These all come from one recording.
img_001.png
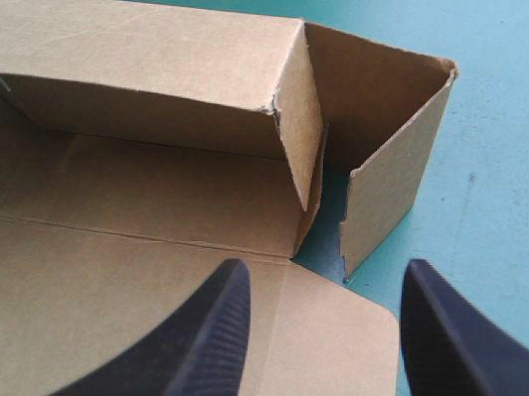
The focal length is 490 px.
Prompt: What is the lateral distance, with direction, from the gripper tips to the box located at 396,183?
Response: 5.5 cm to the right

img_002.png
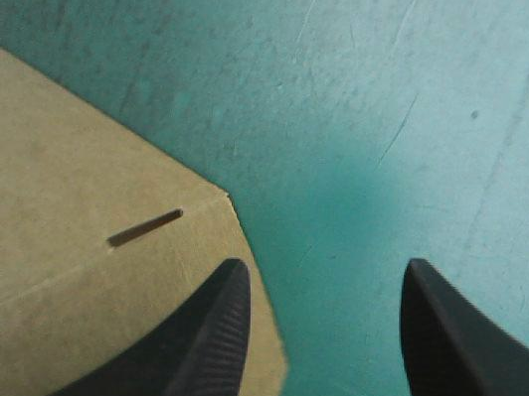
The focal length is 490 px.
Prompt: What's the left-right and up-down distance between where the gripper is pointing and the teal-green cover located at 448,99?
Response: 6.7 cm to the right and 1.5 cm up

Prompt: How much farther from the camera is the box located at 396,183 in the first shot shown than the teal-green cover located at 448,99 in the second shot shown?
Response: 9.5 cm

